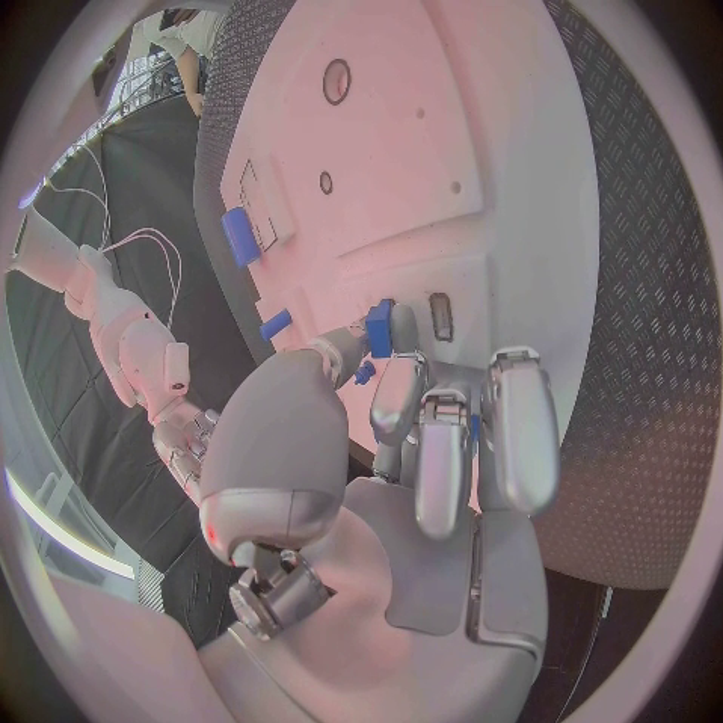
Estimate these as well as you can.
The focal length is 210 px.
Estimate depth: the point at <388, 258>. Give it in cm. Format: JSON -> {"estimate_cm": 12.4}
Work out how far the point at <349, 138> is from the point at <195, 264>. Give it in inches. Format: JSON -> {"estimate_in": 39.4}
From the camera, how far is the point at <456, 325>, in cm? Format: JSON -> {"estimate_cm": 10.5}
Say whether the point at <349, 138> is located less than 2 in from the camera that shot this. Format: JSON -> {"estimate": false}
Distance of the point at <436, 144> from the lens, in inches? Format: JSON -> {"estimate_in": 2.6}
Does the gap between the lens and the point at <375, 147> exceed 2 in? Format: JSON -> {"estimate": true}
